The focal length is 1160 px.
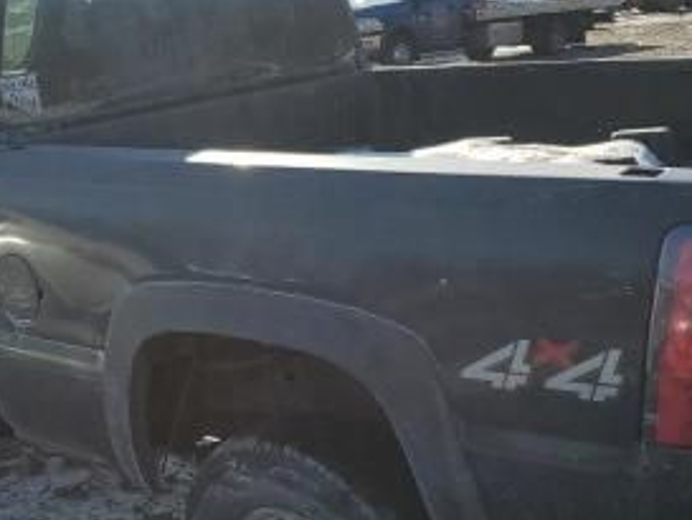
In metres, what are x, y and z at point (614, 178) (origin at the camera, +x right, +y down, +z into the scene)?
(0.49, -0.15, 2.17)

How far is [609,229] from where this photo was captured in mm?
2137

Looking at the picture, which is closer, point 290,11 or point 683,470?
point 683,470

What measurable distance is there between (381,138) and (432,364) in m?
2.41

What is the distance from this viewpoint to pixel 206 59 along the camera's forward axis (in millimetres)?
3992

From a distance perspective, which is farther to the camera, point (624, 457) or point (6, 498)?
point (6, 498)

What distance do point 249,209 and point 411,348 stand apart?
50cm

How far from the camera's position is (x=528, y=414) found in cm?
231

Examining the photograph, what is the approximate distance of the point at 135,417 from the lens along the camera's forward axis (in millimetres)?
2977

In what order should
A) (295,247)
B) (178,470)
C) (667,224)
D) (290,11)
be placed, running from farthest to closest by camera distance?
(290,11) → (178,470) → (295,247) → (667,224)

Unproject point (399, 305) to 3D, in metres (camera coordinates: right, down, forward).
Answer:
(0.11, 0.09, 2.39)

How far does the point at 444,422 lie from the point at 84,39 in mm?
1870

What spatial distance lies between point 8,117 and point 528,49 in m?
22.3

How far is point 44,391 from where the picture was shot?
3181mm

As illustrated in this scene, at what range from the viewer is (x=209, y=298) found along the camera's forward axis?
8.73 ft

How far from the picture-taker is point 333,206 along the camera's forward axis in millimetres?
2471

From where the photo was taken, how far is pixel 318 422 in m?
2.84

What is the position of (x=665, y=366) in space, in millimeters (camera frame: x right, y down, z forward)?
(578, 194, 2133)

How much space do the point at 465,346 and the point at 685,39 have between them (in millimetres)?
23574

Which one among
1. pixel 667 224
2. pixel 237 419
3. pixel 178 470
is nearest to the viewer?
pixel 667 224

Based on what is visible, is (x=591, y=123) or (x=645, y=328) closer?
(x=645, y=328)

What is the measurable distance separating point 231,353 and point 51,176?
660 millimetres

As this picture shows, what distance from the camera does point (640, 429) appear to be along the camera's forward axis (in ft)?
7.20
